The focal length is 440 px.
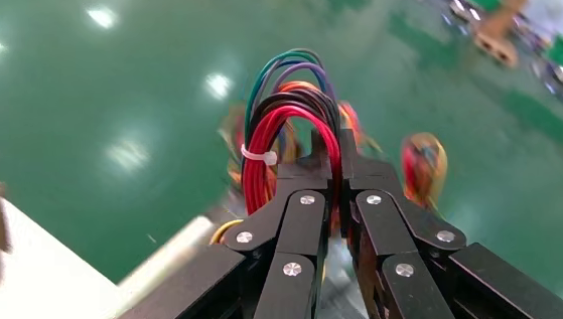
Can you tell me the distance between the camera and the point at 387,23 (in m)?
3.90

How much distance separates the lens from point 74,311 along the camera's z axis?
0.61 m

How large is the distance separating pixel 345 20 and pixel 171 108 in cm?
209.1

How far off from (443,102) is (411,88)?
0.905ft

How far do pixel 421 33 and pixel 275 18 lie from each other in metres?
1.72

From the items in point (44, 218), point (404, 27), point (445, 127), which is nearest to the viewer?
point (44, 218)

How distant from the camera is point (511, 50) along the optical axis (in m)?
4.58

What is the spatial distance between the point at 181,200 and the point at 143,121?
42.7cm

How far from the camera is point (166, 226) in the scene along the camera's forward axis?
1492 millimetres

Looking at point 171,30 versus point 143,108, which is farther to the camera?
point 171,30

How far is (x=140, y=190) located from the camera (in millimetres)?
1559

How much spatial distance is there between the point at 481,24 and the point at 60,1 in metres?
4.13

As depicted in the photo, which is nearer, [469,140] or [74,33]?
[74,33]

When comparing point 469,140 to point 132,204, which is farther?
point 469,140

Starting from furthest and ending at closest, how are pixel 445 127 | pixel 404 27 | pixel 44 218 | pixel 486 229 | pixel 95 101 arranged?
1. pixel 404 27
2. pixel 445 127
3. pixel 486 229
4. pixel 95 101
5. pixel 44 218

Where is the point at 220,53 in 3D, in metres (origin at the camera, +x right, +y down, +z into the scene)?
(-0.335, -0.584, 2.413)

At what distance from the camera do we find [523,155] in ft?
10.03

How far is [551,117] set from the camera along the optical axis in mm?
3788

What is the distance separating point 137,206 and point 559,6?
5173 millimetres

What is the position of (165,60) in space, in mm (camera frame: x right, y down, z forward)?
(-570, -490, 2179)

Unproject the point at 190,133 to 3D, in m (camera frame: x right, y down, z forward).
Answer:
(-0.381, -0.113, 1.880)

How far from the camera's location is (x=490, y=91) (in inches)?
145.05

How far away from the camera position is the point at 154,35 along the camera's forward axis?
2295 mm
